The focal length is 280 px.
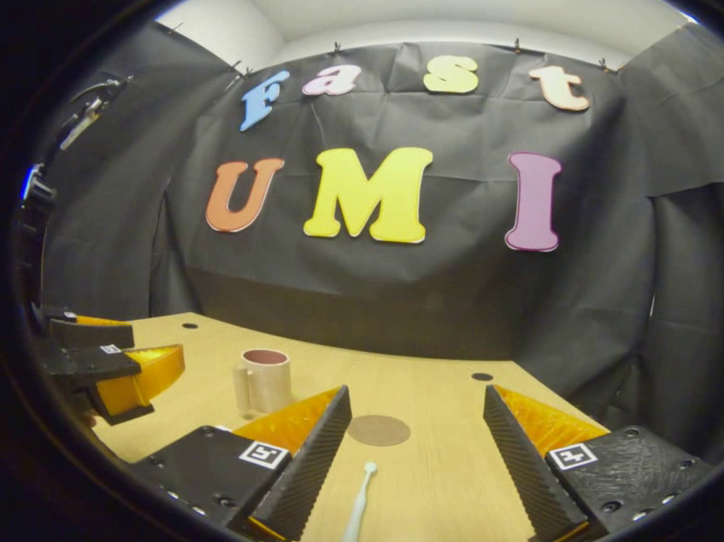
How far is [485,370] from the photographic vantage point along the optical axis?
2.013 feet

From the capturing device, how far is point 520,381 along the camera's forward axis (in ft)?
1.700

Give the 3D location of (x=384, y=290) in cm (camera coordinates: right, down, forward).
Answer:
(5.8, 5.9, 73.2)

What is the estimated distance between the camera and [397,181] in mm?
739

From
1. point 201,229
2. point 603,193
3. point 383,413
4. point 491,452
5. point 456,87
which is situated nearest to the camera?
point 491,452

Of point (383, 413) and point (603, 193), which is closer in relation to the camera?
point (383, 413)

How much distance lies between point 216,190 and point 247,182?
0.160 metres

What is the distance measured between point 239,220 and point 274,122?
0.462m

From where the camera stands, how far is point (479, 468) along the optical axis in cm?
23.6

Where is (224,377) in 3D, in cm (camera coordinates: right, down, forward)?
(-28.3, 22.8, 45.4)

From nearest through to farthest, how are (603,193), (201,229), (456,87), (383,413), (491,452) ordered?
(491,452) → (383,413) → (603,193) → (456,87) → (201,229)

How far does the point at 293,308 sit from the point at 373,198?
0.425 meters

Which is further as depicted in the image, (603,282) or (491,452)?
(603,282)

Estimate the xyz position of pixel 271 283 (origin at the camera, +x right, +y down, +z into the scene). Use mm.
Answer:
(-277, 43, 808)

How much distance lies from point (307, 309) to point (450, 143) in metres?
0.690

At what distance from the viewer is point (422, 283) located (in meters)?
0.705

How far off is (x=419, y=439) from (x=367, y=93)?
3.688ft

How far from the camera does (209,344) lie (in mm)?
613

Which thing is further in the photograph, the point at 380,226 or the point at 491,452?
the point at 380,226

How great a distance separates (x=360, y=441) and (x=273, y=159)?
3.144ft

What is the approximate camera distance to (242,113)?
0.977 m

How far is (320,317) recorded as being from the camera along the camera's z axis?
78.2cm

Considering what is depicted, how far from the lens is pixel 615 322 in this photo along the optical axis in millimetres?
514
